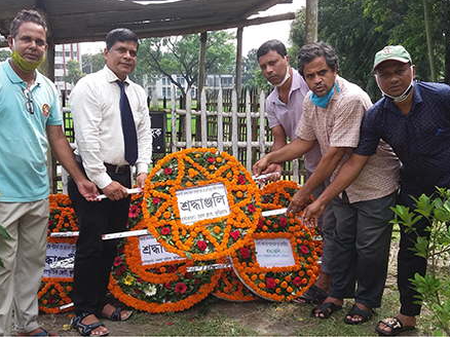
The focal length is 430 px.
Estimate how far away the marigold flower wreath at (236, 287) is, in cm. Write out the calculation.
Edges: (224, 271), (251, 301)
True span ≈ 35.4 cm
Apparent span = √((251 - 224)² + (301 - 271)²) = 40 px
Distance = focal length · true span / apparent span = 430 · 35.4 / 40 = 380.6 cm
